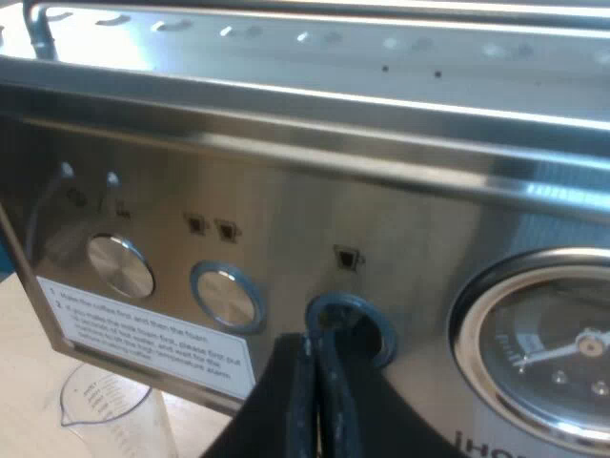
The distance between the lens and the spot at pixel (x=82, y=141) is 123 mm.
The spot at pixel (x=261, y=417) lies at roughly 83 mm from the camera.
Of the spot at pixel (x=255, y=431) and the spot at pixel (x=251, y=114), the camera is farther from the spot at pixel (x=251, y=114).
